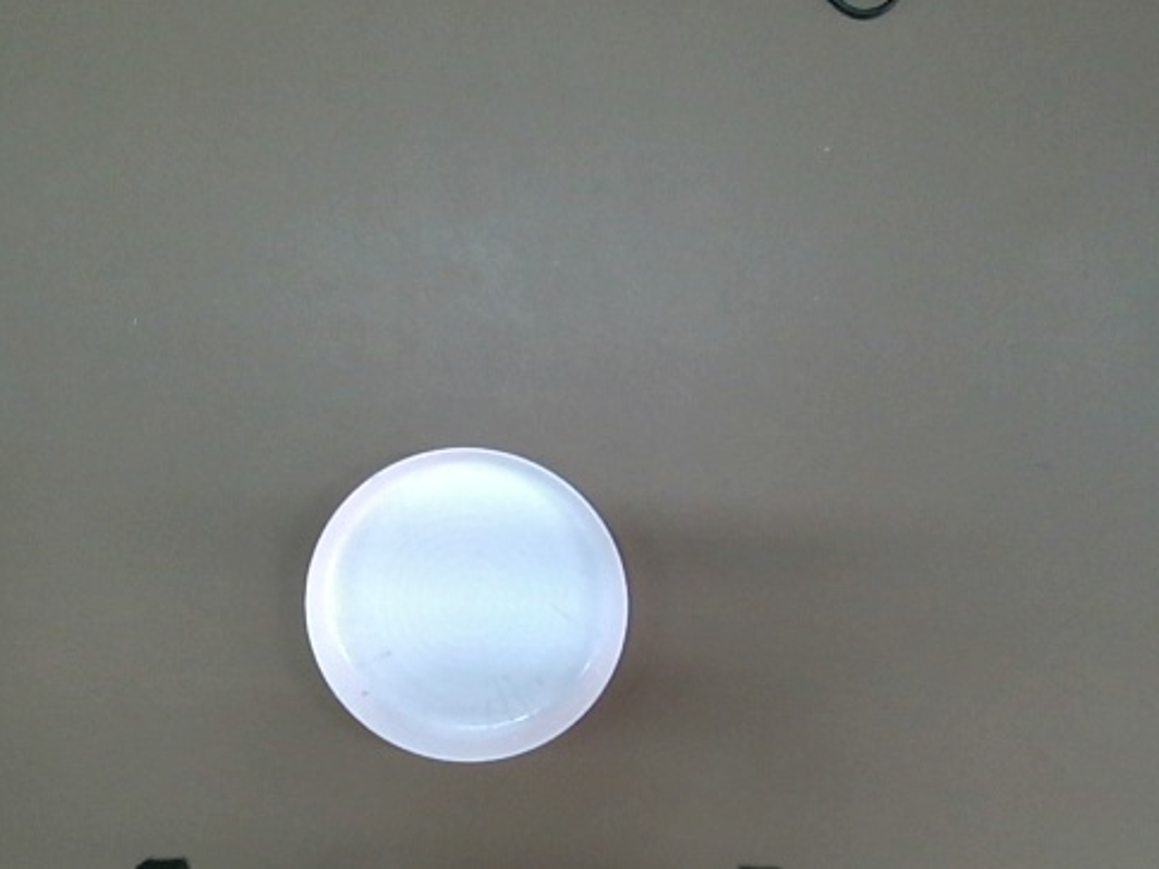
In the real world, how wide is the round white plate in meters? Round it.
0.18 metres
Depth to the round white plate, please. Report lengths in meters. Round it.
0.54 metres
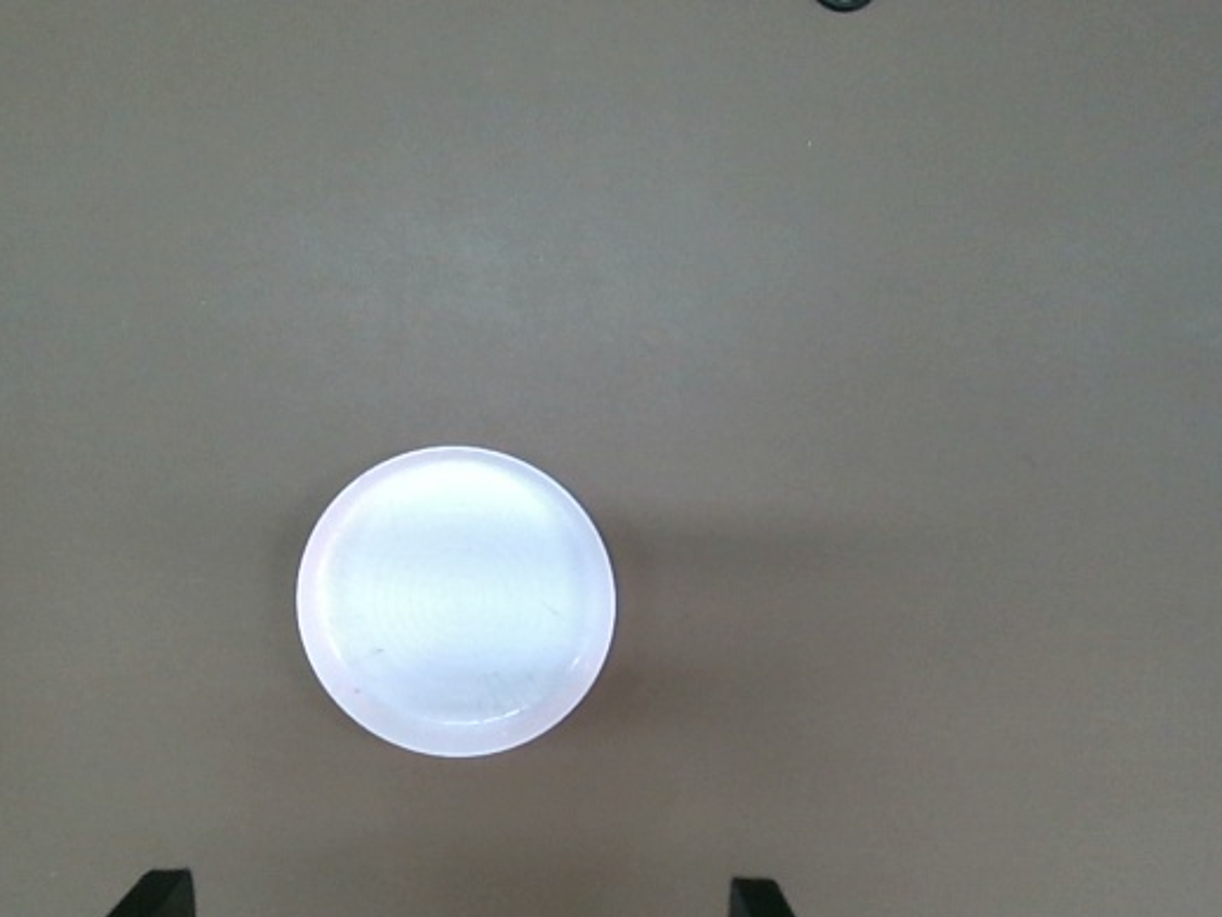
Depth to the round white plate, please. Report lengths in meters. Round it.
0.54 metres
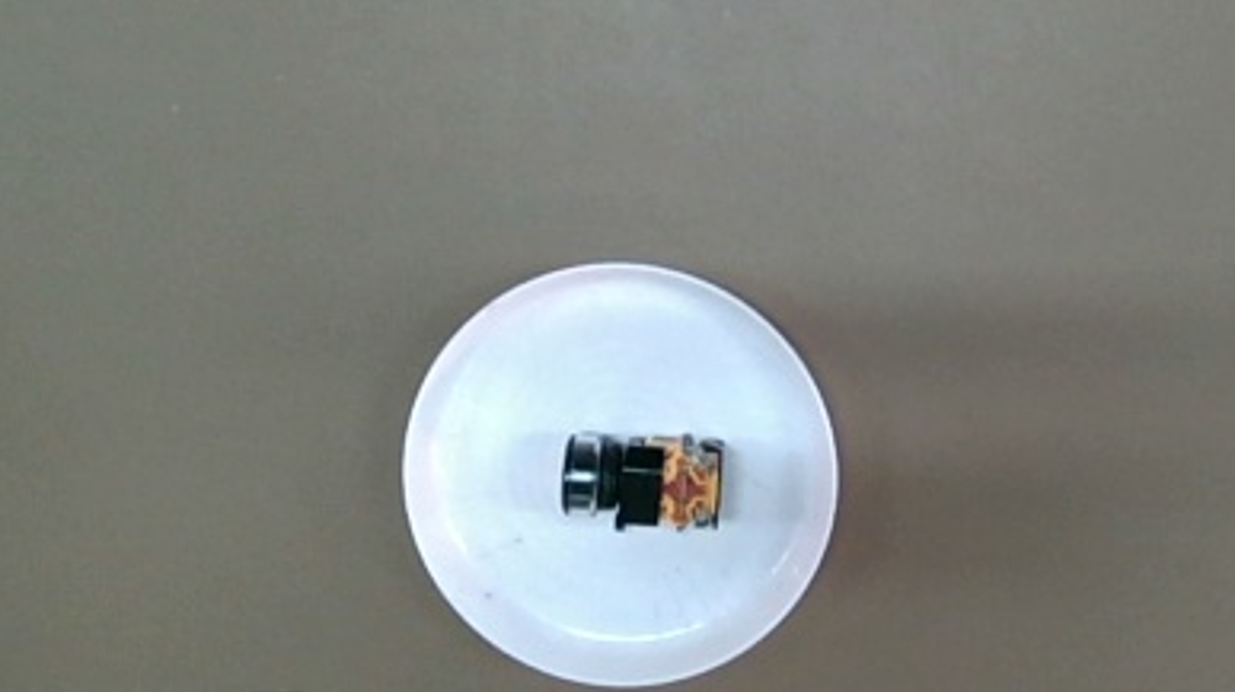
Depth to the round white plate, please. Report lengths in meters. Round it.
0.53 metres
